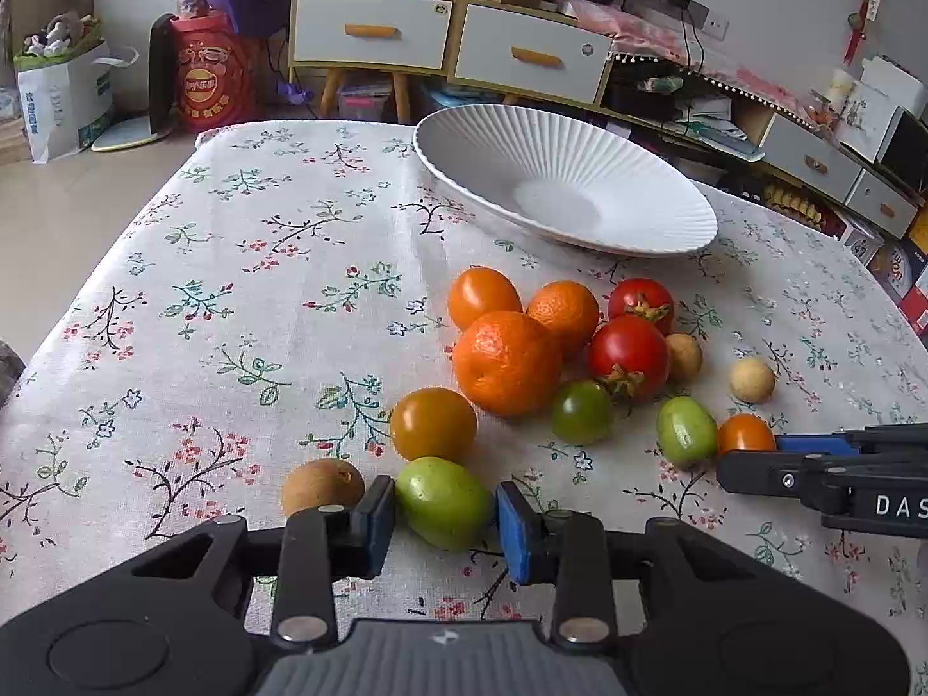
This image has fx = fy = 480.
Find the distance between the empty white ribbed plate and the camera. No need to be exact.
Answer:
around 33 cm
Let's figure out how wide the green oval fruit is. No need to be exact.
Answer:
around 3 cm
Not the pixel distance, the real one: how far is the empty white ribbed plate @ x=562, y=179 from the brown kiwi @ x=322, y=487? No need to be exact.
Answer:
around 29 cm
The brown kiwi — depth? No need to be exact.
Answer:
around 14 cm
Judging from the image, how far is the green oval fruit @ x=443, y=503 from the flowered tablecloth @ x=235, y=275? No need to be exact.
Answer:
around 17 cm
